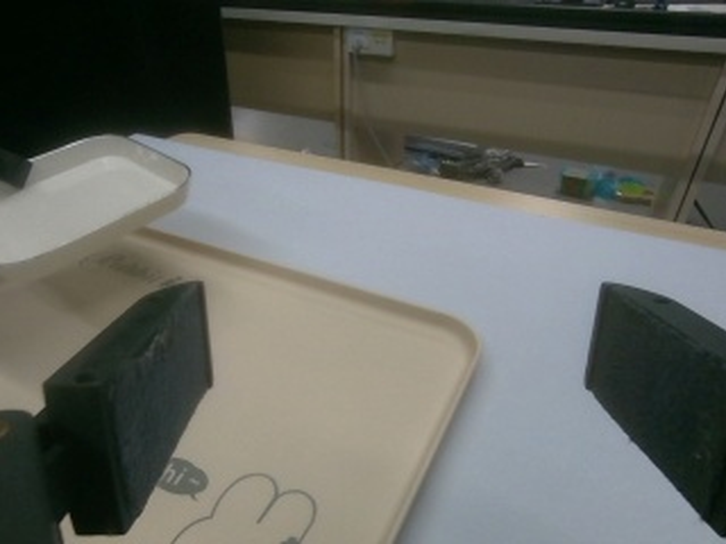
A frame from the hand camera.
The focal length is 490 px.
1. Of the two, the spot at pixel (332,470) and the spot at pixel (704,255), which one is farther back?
The spot at pixel (704,255)
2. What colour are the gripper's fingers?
Black or dark grey
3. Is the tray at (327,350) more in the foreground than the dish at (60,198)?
Yes
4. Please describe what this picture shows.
Two dark gripper fingers are positioned above a table with a pale surface, on which a tray with a printed cartoon design is visible, while a smaller shallow tray appears at the left.
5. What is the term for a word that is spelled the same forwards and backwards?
A palindrome
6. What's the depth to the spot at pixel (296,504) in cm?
About 23.8 centimeters
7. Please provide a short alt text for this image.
A gripper's view of a table with a cartoon-printed tray and a smaller shallow tray.
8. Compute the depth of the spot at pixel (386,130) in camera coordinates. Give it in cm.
About 187.1 centimeters
